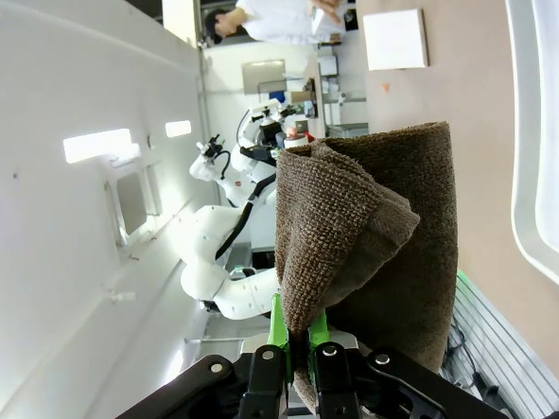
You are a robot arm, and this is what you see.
From the viewpoint of this photo, the point at <50, 175> is 196.6 centimeters away.
Behind the point at <354, 222>, at a greater camera distance, sits the point at <55, 321>, by 166.4 centimeters.
The point at <488, 268> and the point at <62, 409> differ in depth, and the closer of them is the point at <488, 268>.
Between the point at <333, 210> and the point at <436, 314>, the one that comes first in depth is the point at <333, 210>.
